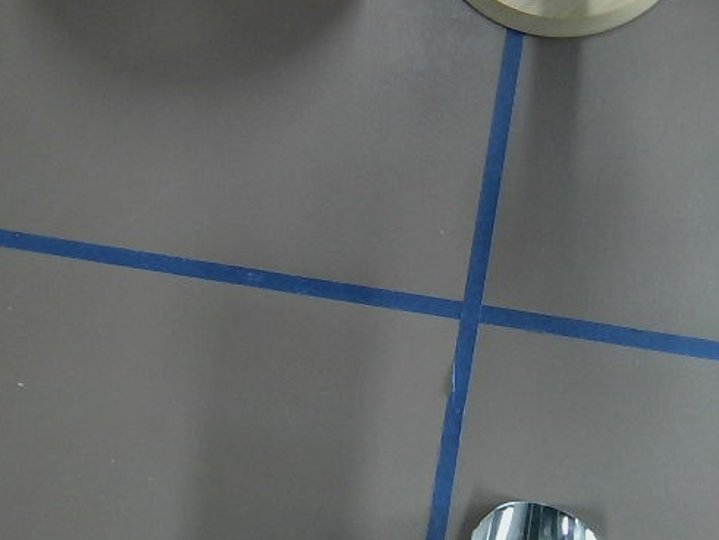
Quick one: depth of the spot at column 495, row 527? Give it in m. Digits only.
0.345

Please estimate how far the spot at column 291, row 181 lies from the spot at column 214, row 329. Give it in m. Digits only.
0.093

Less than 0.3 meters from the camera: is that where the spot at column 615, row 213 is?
no

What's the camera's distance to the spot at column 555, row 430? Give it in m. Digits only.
0.358

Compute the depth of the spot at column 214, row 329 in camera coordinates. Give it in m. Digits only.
0.379

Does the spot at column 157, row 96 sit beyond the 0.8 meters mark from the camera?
no

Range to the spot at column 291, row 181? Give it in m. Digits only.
0.384

